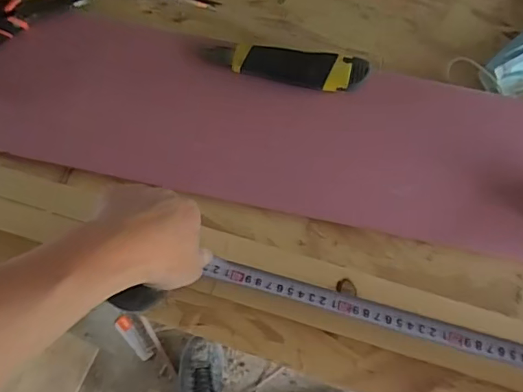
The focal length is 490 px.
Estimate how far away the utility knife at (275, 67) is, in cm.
50.6
